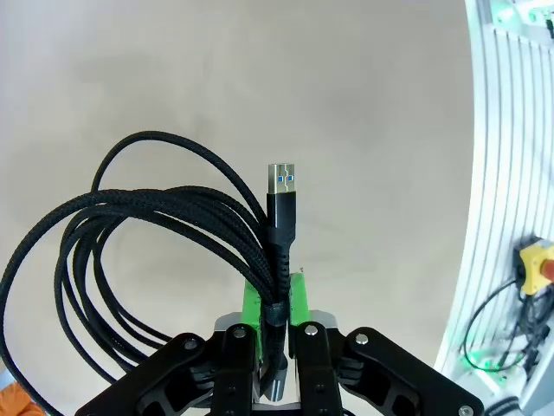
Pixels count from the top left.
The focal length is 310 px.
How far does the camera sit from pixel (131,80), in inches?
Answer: Roughly 8.9 inches
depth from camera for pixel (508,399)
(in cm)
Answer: Roughly 41.1 centimeters
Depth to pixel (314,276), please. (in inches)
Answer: Roughly 11.1 inches
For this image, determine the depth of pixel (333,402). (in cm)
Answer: Roughly 7.1 centimeters
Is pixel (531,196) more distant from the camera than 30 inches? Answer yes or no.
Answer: No
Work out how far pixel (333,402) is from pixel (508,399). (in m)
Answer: Roughly 0.639 meters
